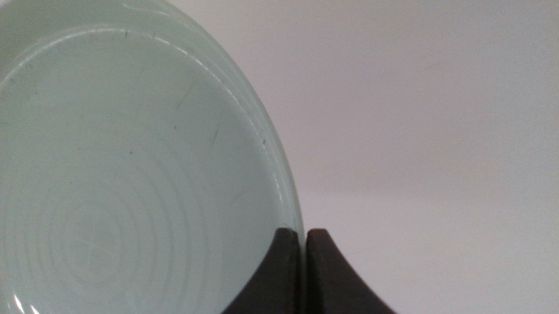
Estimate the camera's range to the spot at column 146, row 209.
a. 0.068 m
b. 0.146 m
b
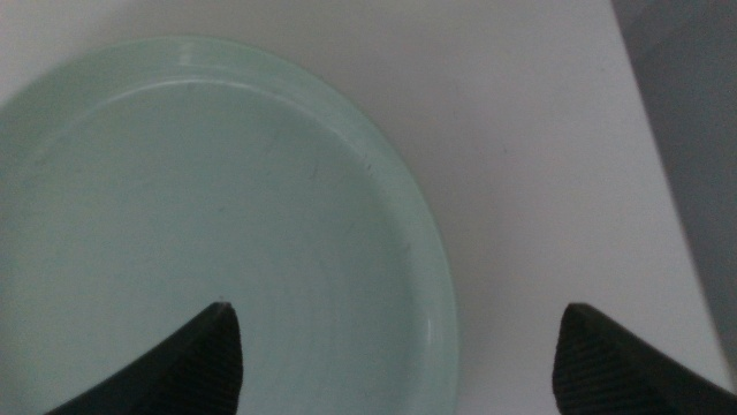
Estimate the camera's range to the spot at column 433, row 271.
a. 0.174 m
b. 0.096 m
a
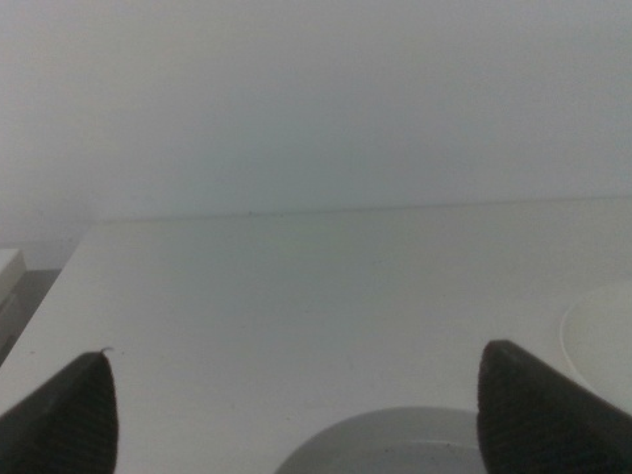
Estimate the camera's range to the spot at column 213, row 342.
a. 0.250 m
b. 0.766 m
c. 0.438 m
c
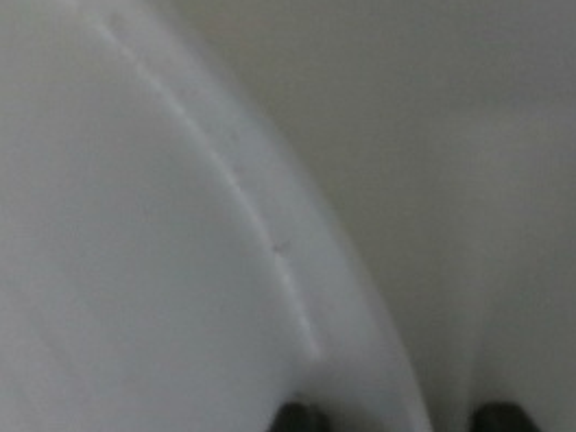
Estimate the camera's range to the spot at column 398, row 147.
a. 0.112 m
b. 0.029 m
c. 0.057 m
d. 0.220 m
a
